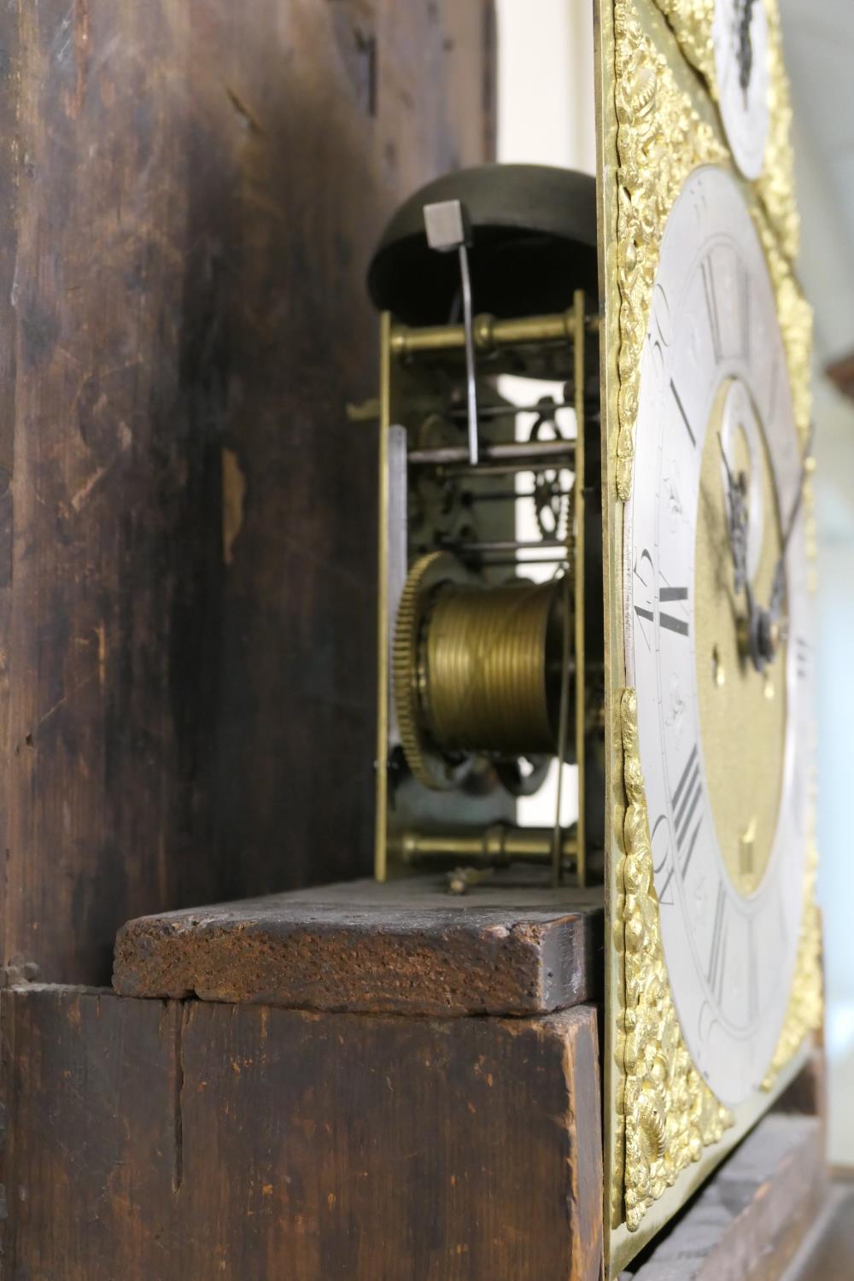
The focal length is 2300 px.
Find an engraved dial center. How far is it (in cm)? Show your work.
Pixel: (721, 648)
Endpoints: (728, 379), (744, 891)
Span in the image = √((744 - 728)² + (891 - 379)²) = 512 px
Physical span ≈ 15.7 cm
Depth = focal length · physical span / span in the image = 2300 · 15.7 / 512 = 70.5 cm
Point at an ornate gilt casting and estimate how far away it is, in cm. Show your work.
Pixel: (653, 1024)
Endpoints: (626, 689), (638, 1224)
Span in the image = √((638 - 626)² + (1224 - 689)²) = 535 px
Physical span ≈ 13.6 cm
Depth = focal length · physical span / span in the image = 2300 · 13.6 / 535 = 58.5 cm
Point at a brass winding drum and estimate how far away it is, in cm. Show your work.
Pixel: (476, 668)
Endpoints: (456, 783), (487, 586)
Span in the image = √((487 - 456)² + (783 - 586)²) = 199 px
Physical span ≈ 5.9 cm
Depth = focal length · physical span / span in the image = 2300 · 5.9 / 199 = 68.2 cm
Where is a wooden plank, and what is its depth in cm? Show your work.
Pixel: (378, 948)
Endpoints: (117, 952), (600, 944)
Span in the image = √((600 - 117)² + (952 - 944)²) = 483 px
Physical span ≈ 11.8 cm
Depth = focal length · physical span / span in the image = 2300 · 11.8 / 483 = 56.2 cm
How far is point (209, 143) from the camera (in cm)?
68.6
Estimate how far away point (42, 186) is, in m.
0.605
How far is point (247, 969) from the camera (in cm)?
56.4
